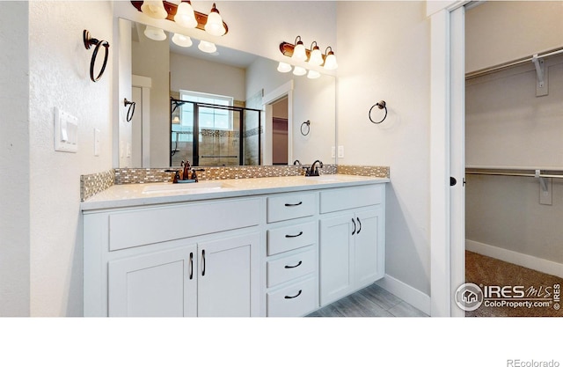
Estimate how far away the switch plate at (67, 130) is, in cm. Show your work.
Edge pixels: (63, 110), (63, 152)
True span ≈ 12.5 cm
Span in pixels = 152 − 110 = 42 px
Focal length ≈ 230 px
Distance = focal length × true span ÷ span in pixels = 230 × 12.5 ÷ 42 = 68.5 cm
